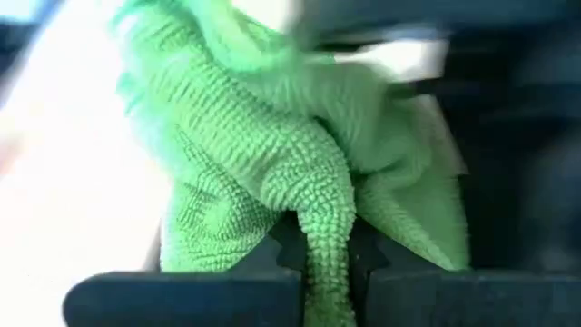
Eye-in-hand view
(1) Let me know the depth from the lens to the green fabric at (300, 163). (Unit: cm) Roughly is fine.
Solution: about 9 cm
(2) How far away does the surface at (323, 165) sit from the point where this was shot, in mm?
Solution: about 87 mm
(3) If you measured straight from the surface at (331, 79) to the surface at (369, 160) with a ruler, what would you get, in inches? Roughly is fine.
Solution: about 1 in
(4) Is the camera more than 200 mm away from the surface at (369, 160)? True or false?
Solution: false
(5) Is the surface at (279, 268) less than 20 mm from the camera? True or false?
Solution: false
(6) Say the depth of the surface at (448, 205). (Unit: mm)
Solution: about 112 mm
